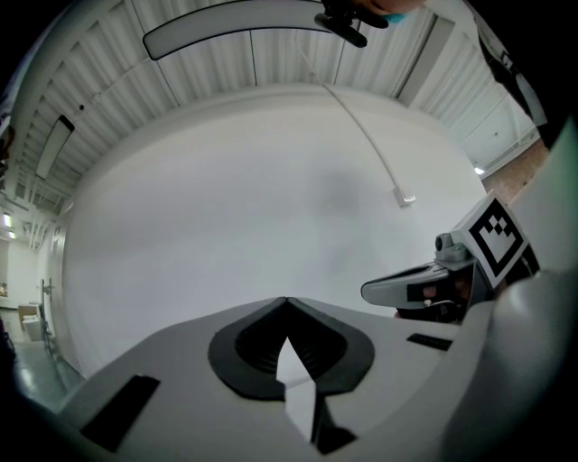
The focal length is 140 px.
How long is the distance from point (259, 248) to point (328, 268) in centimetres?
23.1

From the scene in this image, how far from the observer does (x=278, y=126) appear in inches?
23.16

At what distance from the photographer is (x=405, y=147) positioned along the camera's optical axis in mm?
591

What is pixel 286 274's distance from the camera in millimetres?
413

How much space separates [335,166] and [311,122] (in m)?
0.325

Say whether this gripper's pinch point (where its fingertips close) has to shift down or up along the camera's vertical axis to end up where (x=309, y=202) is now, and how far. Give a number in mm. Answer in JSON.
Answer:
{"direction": "up", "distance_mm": 155}

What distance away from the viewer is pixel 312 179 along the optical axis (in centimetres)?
50.6

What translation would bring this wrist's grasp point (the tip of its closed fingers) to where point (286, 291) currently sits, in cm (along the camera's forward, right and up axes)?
(29.0, -1.3, -13.3)

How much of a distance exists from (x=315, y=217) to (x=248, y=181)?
286mm

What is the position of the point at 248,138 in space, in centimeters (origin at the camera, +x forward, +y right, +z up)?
(56.2, -18.8, 44.0)

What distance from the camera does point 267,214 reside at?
464mm

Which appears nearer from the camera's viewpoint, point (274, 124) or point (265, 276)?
point (265, 276)

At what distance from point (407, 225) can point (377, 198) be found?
181 mm

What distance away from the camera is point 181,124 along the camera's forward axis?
24.36 inches

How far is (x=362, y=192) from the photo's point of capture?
1.636 ft

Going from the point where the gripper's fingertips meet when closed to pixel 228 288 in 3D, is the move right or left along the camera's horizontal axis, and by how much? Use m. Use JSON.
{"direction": "left", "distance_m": 0.201}

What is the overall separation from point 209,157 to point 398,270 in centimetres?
92.0

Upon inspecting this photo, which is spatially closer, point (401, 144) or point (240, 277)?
point (240, 277)

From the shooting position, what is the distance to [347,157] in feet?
1.789

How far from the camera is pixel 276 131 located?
57.8 cm

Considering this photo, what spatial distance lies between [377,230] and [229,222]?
541 mm

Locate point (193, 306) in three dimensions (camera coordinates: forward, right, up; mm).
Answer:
(372, -321, -257)

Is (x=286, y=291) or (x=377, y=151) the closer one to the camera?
(x=286, y=291)

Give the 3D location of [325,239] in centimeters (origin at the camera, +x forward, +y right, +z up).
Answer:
(44.6, 12.4, -2.9)

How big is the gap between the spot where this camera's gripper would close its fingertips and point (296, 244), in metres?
0.329
